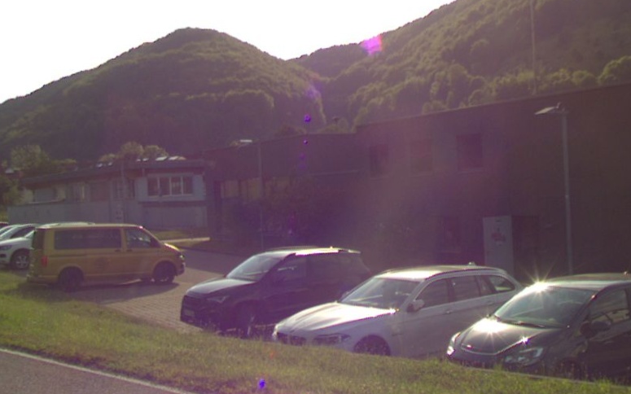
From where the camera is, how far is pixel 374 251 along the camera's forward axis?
2901 cm

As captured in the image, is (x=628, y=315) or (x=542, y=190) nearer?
(x=628, y=315)

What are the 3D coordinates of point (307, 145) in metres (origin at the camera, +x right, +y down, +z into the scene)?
(-0.40, -2.29, 36.80)

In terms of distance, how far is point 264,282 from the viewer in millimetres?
16236

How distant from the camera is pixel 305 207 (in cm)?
3313

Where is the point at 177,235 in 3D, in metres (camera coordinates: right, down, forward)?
(-8.63, 2.38, 50.74)

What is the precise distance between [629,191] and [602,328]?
1376cm

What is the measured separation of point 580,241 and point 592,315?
47.2 ft

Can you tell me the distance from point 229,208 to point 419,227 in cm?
1175

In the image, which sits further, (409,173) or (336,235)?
(336,235)

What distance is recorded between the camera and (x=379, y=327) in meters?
12.0

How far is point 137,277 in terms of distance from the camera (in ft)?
82.4

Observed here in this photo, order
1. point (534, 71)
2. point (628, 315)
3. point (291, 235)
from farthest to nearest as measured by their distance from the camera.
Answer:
1. point (534, 71)
2. point (291, 235)
3. point (628, 315)

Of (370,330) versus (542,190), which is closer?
(370,330)

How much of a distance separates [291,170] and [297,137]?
8.67ft

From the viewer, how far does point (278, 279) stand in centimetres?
1632

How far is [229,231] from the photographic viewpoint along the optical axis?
3825 cm

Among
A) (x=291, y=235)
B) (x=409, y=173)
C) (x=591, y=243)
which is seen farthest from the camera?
(x=291, y=235)

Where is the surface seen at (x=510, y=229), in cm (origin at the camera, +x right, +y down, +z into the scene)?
(631, 103, 2655)

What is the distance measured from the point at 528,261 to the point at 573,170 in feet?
12.9

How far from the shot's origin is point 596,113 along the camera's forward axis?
77.9 ft

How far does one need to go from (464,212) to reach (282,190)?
930cm

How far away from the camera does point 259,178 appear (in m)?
40.4
